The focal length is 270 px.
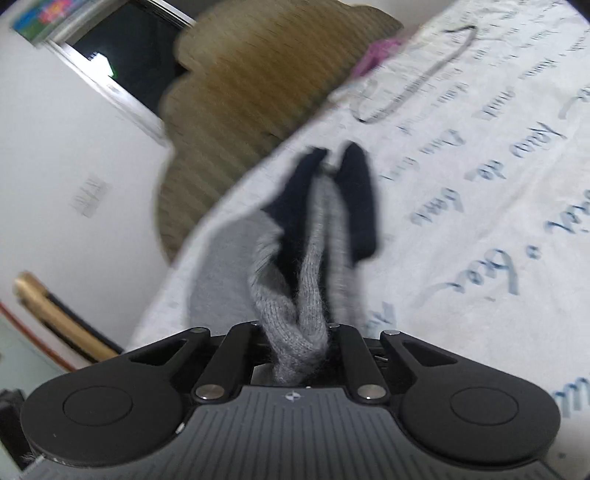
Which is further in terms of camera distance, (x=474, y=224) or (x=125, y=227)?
(x=125, y=227)

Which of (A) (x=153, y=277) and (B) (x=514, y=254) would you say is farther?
(A) (x=153, y=277)

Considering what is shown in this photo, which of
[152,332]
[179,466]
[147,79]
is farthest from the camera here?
[147,79]

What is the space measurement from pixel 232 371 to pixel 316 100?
1.37 metres

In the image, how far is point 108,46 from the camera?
92.7 cm

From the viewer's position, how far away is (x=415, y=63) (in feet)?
1.22

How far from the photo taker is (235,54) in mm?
1032

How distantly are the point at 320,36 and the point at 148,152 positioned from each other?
109.0 centimetres

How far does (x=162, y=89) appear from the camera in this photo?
3.490ft

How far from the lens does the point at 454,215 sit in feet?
0.43

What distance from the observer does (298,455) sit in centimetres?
3.8

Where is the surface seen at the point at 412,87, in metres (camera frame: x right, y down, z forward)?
(0.168, -0.222, 0.308)

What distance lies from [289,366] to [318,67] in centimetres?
146.7

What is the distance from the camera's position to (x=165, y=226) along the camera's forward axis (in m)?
1.03

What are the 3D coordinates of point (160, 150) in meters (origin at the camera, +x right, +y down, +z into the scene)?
(-0.560, -0.416, 1.030)

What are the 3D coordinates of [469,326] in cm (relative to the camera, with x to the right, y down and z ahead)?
(7.1, 3.1, 9.0)

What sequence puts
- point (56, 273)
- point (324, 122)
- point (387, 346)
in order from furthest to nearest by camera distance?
point (56, 273) → point (324, 122) → point (387, 346)

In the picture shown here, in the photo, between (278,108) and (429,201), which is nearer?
(429,201)

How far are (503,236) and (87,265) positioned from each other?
1274mm

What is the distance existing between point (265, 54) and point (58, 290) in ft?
4.74

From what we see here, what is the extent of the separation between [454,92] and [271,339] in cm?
27.5

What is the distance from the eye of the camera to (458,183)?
142 mm

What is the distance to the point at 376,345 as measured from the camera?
8.7 centimetres
